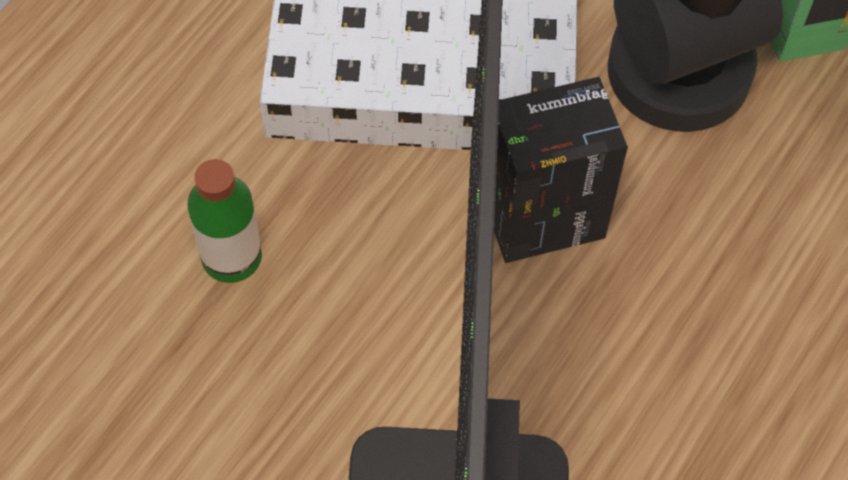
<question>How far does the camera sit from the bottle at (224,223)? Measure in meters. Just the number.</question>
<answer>1.19</answer>
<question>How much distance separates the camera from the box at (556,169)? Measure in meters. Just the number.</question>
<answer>1.17</answer>
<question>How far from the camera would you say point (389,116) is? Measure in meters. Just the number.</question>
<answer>1.30</answer>
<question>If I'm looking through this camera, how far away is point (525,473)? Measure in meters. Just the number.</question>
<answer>1.19</answer>
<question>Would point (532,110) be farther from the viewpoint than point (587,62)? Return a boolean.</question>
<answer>False</answer>
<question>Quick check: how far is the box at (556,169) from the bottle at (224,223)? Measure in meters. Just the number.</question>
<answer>0.26</answer>
